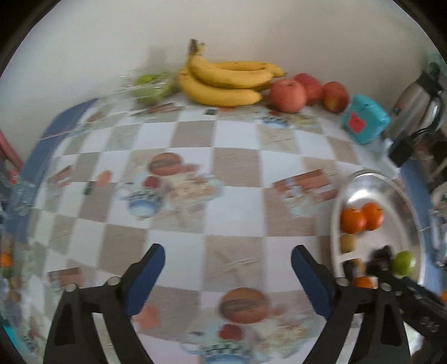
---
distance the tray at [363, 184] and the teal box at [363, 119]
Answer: Roughly 15.2 cm.
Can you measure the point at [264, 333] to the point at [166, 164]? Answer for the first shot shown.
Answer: Roughly 24.1 cm.
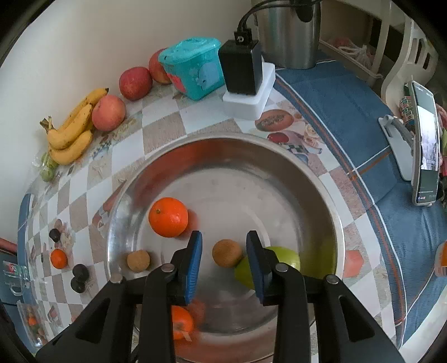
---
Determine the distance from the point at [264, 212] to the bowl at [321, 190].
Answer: Roughly 6.0 cm.
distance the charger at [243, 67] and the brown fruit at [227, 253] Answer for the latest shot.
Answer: Roughly 18.3 cm.
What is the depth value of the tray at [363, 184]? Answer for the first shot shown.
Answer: Roughly 19.9 cm.
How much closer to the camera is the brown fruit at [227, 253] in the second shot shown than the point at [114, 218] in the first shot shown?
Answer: 5.9 cm.
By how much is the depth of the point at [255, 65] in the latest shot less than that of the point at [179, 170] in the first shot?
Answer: 7.5 cm.
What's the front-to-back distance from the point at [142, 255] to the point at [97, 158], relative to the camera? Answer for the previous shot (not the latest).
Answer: Roughly 6.3 cm.
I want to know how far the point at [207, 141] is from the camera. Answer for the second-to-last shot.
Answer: Roughly 24.4 cm.
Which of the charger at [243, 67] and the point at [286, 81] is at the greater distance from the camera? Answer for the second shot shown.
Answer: The point at [286, 81].
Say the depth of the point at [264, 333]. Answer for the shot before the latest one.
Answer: Roughly 13.3 cm.
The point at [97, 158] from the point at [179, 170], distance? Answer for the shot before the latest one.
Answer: Roughly 16.6 cm.
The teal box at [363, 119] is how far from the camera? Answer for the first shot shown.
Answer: Roughly 23.2 cm.
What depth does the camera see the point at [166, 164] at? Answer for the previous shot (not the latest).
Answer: Roughly 22.7 cm.
